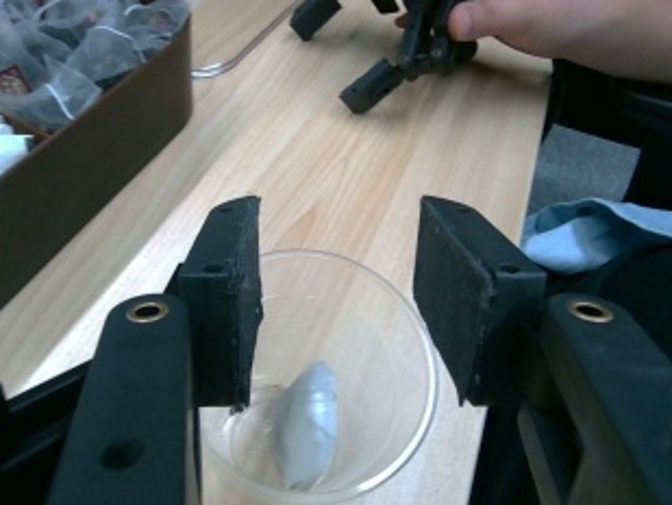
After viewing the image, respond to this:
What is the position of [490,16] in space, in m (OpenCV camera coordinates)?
(0.099, -0.152, 0.310)

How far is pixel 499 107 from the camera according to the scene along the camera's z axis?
1.251 ft

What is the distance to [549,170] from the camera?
4.576ft

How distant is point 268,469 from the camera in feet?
0.64

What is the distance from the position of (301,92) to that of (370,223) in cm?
12.4

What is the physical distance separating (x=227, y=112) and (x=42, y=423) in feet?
0.91

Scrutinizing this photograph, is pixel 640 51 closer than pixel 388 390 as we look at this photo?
No

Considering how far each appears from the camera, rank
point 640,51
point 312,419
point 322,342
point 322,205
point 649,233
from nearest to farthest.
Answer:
1. point 312,419
2. point 322,342
3. point 322,205
4. point 649,233
5. point 640,51

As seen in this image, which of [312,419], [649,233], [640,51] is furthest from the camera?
[640,51]

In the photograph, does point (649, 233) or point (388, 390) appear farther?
point (649, 233)

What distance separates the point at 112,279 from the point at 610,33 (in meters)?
0.36

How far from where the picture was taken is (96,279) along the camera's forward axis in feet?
0.74

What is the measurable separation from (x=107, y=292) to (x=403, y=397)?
0.487ft

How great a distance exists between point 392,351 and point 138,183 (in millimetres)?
170

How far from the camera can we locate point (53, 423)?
0.07 metres

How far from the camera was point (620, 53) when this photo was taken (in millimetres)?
348

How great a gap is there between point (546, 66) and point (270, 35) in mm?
247

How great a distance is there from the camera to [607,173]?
4.726 ft

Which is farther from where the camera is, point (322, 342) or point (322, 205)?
point (322, 205)

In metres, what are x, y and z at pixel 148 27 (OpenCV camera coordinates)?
(-0.103, -0.124, 0.253)

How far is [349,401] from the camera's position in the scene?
0.702 feet

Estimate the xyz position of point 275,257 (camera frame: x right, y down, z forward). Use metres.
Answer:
(-0.033, 0.003, 0.248)

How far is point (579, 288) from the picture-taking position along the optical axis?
32.4cm
